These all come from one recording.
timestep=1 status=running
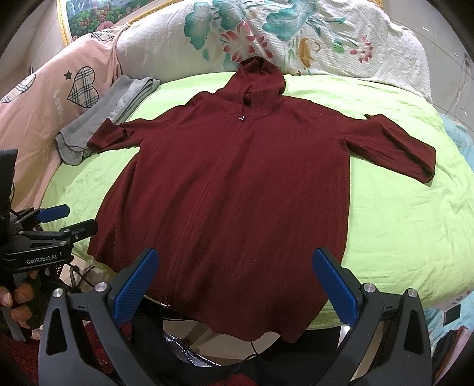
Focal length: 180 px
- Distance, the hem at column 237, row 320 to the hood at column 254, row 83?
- 59.5 cm
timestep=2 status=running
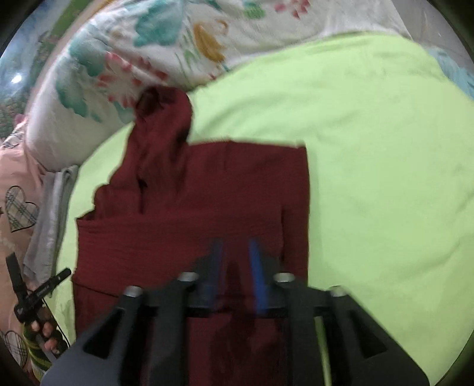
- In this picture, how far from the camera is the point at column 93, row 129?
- 43.2 cm
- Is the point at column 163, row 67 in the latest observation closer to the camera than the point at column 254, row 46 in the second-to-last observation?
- yes
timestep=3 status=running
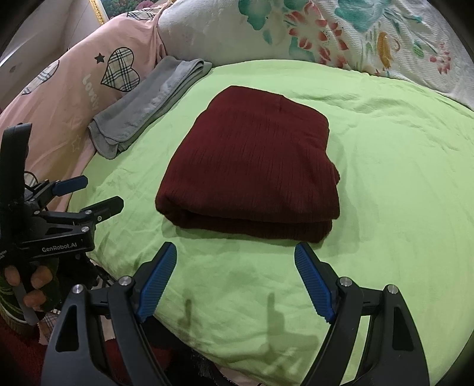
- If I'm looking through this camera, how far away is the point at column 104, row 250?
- 26.5 cm
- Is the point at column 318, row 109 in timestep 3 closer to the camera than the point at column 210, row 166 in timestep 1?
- no
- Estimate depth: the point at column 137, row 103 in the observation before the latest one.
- 40.3 cm
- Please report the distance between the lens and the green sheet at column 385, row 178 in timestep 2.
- 12.3 cm
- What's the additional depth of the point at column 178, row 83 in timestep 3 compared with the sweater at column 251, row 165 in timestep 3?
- 31.9 cm
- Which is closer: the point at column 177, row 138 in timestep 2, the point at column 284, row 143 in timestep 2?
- the point at column 284, row 143 in timestep 2
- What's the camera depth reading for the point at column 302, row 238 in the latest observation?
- 19.8 cm
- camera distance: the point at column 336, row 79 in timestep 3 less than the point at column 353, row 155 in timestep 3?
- no
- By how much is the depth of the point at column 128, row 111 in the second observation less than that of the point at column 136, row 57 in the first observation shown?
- 15.7 cm
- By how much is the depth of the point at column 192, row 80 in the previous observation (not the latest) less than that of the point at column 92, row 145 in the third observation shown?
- 12.2 cm
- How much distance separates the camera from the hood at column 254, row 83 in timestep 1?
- 50.0 cm
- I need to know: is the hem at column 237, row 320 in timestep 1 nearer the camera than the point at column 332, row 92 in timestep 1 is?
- yes
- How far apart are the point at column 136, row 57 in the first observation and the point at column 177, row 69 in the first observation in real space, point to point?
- 24.2 cm
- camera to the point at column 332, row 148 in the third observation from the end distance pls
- 26.7 cm
